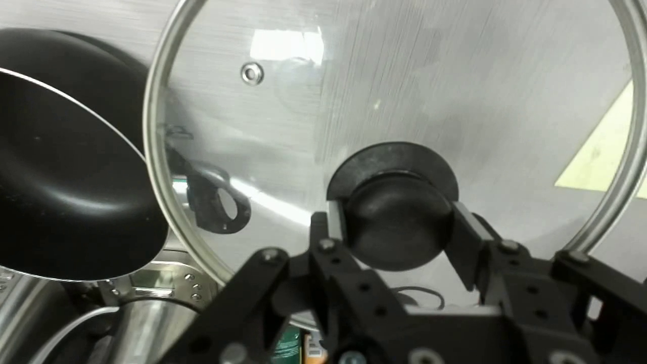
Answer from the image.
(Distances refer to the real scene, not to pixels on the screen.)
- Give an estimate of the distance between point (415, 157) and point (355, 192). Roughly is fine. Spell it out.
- thirty-two millimetres
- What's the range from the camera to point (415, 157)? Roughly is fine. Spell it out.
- one hundred sixty-seven millimetres
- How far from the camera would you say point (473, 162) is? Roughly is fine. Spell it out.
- four hundred thirty-six millimetres
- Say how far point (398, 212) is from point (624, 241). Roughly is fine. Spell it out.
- five hundred seven millimetres
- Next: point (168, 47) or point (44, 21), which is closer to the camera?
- point (168, 47)
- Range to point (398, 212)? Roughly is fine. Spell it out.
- one hundred fifty-four millimetres
